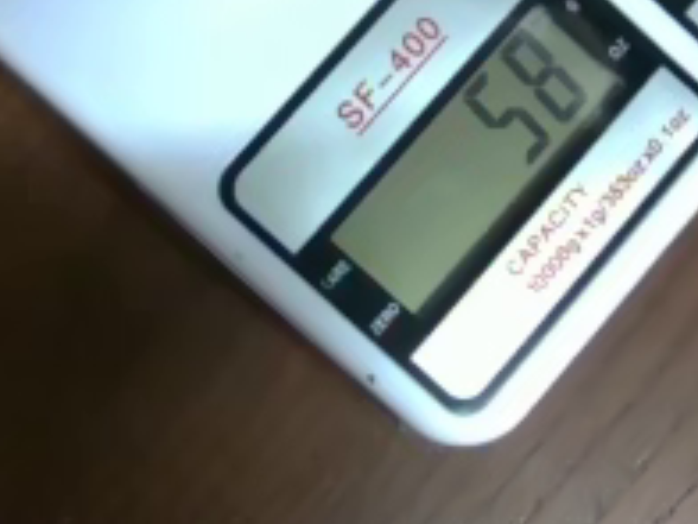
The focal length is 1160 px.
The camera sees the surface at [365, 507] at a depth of 20 centimeters.
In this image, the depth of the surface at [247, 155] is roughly 18 centimeters.
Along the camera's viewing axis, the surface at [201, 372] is 20 centimeters out.
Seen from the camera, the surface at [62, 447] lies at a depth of 19 centimeters.
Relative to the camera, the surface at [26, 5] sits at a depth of 18 centimeters.
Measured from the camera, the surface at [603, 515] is 20 centimeters away.
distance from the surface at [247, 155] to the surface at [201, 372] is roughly 4 centimeters
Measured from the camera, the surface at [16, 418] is 19 centimeters away.
